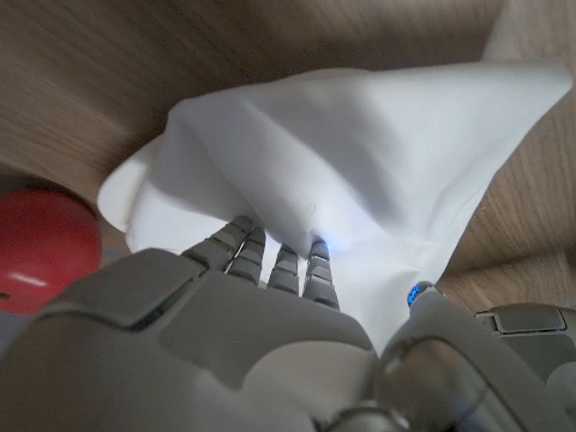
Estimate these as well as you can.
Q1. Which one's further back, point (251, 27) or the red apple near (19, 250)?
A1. red apple near (19, 250)

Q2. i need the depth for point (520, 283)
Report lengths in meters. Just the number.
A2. 0.275

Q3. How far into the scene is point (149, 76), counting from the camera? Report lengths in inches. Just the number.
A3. 4.8

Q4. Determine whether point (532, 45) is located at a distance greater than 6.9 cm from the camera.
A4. Yes.

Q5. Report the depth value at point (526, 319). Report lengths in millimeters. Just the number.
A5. 221

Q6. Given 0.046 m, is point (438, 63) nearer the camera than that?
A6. No.

